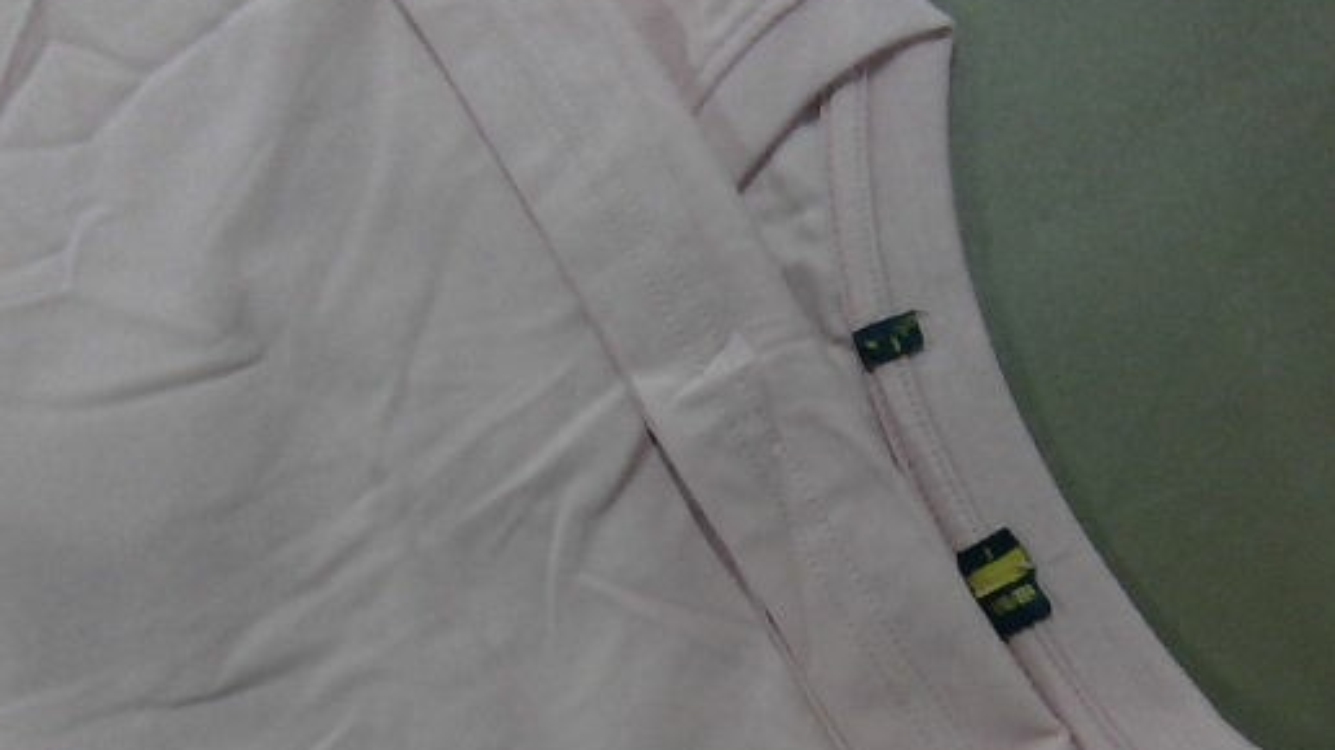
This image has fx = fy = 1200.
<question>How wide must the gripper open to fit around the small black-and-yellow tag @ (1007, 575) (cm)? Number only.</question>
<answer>1.2</answer>
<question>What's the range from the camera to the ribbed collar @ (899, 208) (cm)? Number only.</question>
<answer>22.8</answer>
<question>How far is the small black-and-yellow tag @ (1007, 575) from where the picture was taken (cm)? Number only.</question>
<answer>22.3</answer>
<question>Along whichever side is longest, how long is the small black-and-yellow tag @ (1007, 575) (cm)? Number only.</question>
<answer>1.8</answer>
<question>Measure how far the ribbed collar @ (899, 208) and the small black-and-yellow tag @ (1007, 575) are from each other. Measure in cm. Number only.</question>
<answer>7.3</answer>
